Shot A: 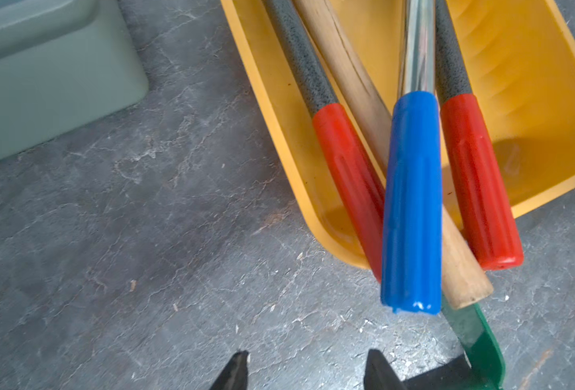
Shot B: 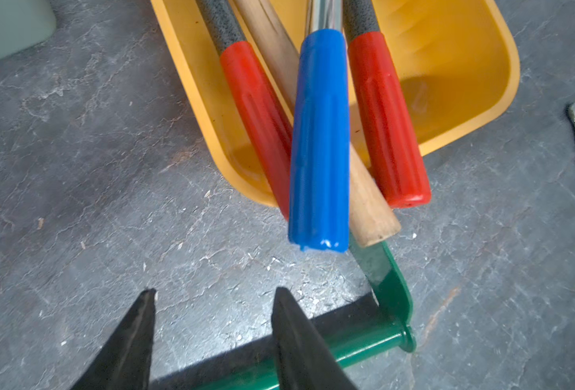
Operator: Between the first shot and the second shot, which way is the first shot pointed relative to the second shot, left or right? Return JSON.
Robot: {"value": "left"}
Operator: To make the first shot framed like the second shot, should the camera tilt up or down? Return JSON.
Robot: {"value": "down"}
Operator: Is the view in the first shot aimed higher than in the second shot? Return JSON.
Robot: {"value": "yes"}
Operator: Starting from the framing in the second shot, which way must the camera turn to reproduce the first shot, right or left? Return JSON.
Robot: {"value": "left"}
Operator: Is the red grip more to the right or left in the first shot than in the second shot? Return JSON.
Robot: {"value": "right"}
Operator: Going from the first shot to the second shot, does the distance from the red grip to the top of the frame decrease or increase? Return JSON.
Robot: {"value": "decrease"}
